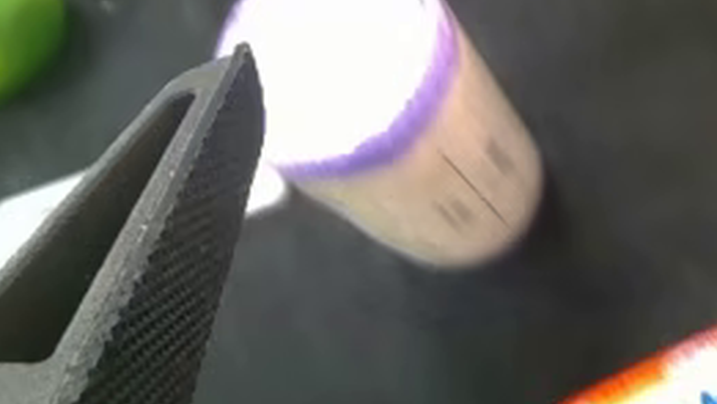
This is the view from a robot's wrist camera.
### What is the true 3D distance from pixel [399, 196] to pixel [26, 83]?
A. 47.9 cm
B. 91.9 cm
C. 13.0 cm
D. 25.0 cm
D. 25.0 cm

### is the camera less than 50 cm away from pixel [635, 174]
A. Yes
B. No
A. Yes

### I want to know how far pixel [37, 108] is from pixel [537, 103].
A. 4.9 cm
B. 10.7 cm
C. 50.6 cm
D. 23.2 cm
D. 23.2 cm

